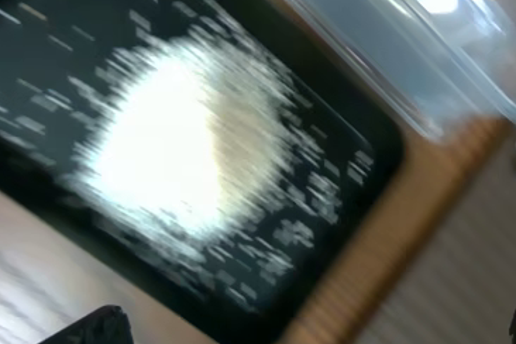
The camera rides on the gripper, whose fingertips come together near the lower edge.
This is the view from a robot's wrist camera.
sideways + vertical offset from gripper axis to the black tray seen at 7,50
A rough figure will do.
Left 19 centimeters / up 1 centimeter
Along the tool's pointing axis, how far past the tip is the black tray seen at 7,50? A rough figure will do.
Around 21 centimeters
